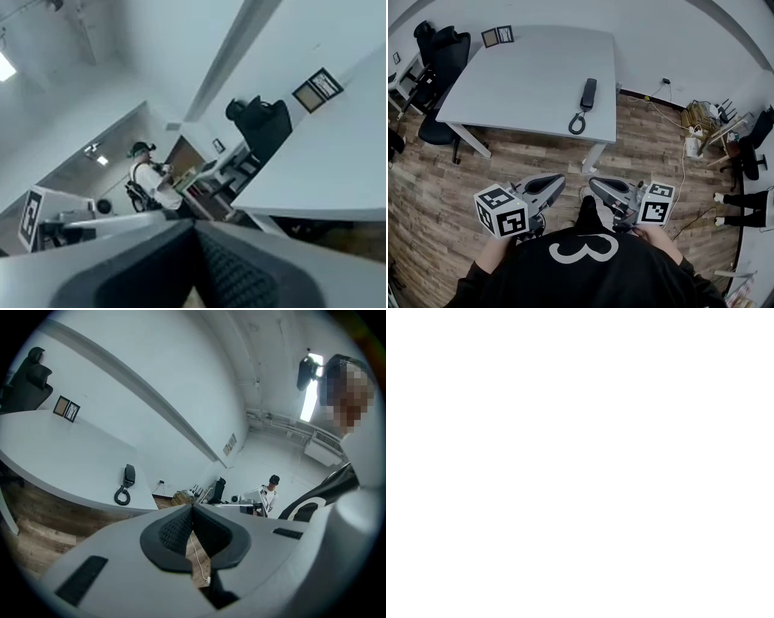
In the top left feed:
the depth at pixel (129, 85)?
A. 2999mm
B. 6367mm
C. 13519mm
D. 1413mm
A. 2999mm

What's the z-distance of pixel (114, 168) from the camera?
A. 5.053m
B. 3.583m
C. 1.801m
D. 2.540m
A. 5.053m

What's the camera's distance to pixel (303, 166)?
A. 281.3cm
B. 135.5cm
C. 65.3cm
C. 65.3cm

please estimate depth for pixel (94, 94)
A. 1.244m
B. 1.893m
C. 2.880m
C. 2.880m

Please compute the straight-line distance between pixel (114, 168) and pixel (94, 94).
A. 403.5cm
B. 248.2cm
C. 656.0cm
B. 248.2cm

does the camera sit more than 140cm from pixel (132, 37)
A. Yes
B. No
A. Yes

